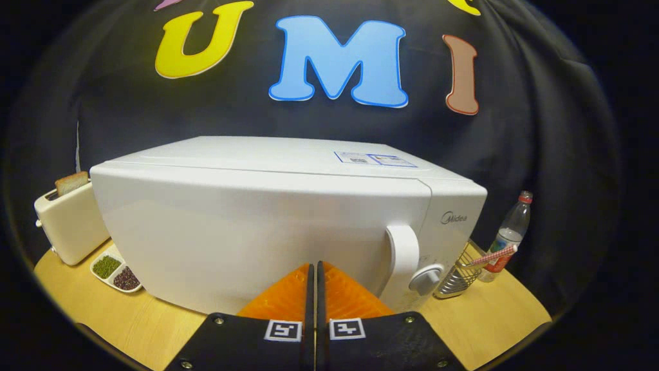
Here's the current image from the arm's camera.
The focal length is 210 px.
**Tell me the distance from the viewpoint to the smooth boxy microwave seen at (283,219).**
0.128 metres.

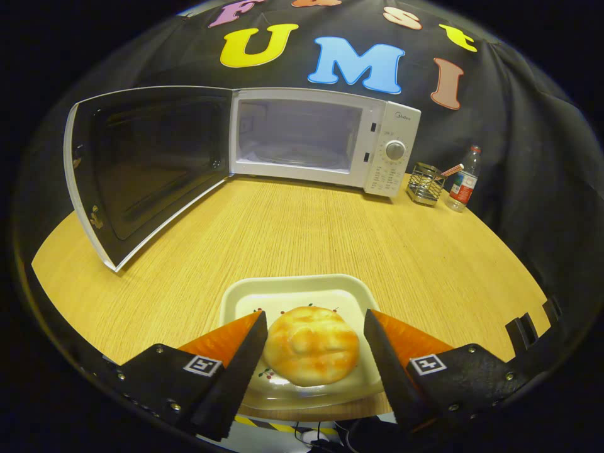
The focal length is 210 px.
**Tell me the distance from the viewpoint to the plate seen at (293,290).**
0.203 metres.

